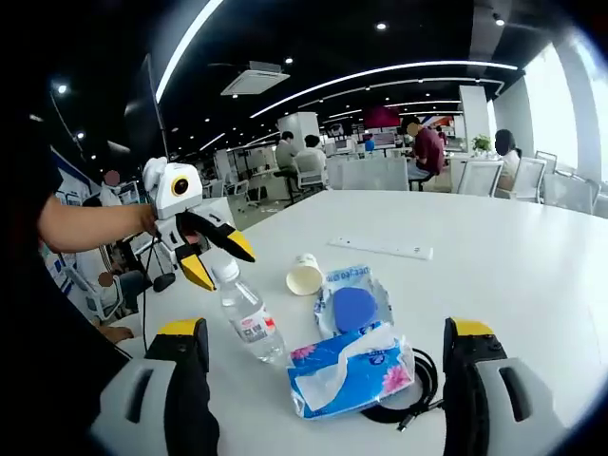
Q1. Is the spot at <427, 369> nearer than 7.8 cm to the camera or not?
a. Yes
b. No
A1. b. No

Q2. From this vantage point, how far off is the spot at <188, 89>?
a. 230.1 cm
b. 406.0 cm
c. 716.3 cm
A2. a. 230.1 cm

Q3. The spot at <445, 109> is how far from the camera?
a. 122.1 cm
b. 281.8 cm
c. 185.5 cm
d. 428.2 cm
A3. d. 428.2 cm

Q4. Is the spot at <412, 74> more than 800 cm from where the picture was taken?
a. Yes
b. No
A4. b. No

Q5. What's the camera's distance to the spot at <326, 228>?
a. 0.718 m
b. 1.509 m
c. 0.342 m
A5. a. 0.718 m

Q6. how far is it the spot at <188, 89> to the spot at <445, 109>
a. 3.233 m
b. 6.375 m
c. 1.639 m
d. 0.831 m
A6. b. 6.375 m

